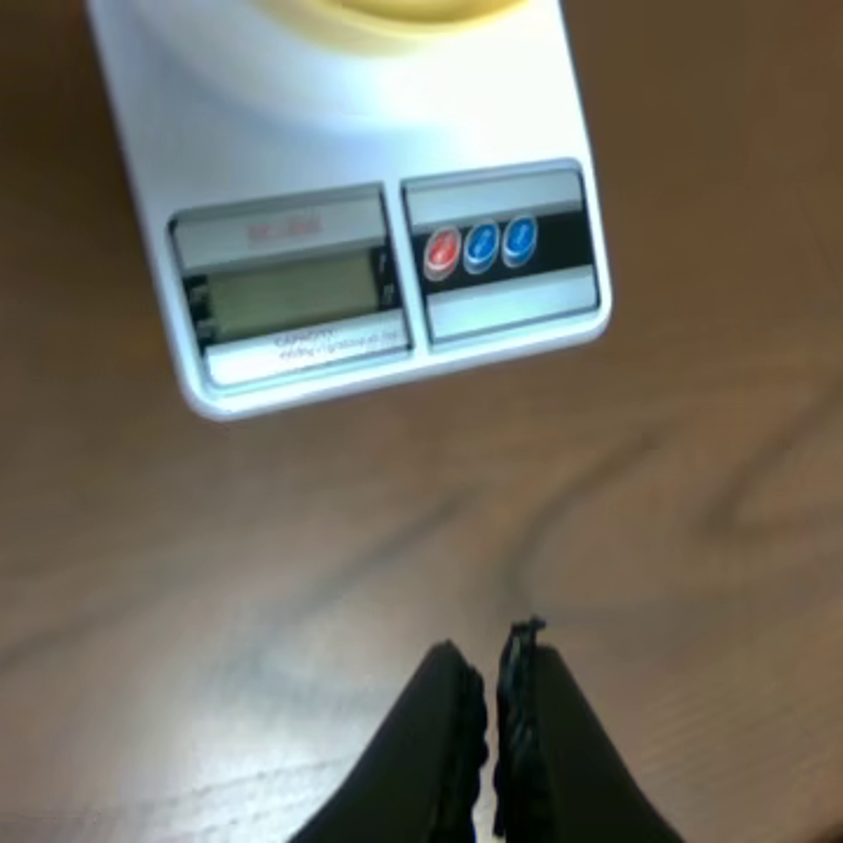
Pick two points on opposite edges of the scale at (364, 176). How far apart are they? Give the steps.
True size: about 15.2 cm
Opposite edges: (138, 214), (582, 119)
Size in pixels = sqrt((582 - 138)^2 + (214 - 119)^2) = 454 px
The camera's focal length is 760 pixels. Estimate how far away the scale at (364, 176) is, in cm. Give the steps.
Distance = focal length * true size / size in pixels = 760 * 15.2 / 454 = 25.4 cm
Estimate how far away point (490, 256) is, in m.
0.265
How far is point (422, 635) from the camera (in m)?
0.276
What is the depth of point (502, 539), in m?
0.286
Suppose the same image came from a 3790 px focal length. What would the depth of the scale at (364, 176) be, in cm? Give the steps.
Distance = focal length * true size / size in pixels = 3790 * 15.2 / 454 = 126.9 cm
